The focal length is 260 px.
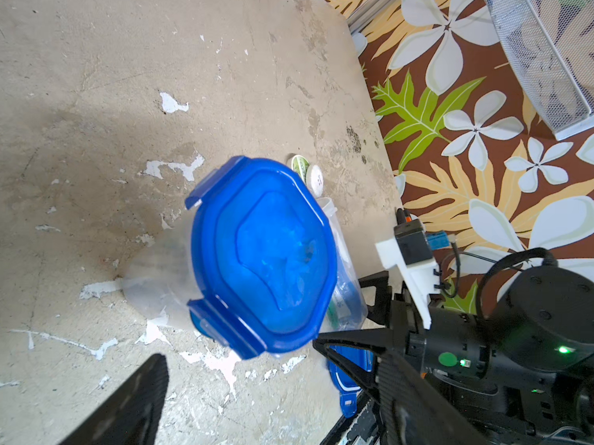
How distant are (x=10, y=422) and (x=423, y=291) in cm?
31.3

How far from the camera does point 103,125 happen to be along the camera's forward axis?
21.0cm

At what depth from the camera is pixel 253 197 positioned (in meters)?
0.12

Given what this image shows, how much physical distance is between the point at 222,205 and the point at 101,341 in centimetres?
15.8

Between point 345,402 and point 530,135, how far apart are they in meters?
0.59

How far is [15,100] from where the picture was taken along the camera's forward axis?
17.1cm

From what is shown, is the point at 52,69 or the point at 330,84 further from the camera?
the point at 330,84

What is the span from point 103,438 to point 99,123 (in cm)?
23.0

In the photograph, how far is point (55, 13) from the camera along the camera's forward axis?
20.2 centimetres

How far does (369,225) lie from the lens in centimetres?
51.6

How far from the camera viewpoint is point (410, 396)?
0.08m

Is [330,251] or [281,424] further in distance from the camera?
[281,424]

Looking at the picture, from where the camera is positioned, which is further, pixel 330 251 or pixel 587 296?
pixel 587 296

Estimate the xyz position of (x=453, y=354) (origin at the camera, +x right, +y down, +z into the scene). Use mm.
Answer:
(139, 111, 248)

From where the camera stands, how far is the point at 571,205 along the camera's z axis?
0.53m

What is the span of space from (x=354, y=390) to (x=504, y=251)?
470mm

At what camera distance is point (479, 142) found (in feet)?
2.01

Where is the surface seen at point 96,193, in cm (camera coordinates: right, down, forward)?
(-15.8, -2.2, 19.6)

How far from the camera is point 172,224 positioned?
23.5cm

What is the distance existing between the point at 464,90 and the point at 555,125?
209 millimetres

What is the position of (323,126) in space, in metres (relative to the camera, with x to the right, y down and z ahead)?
(0.046, -0.162, 0.477)

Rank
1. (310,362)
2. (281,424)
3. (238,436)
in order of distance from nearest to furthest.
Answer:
(238,436) → (281,424) → (310,362)

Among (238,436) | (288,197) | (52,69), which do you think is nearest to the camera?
(288,197)
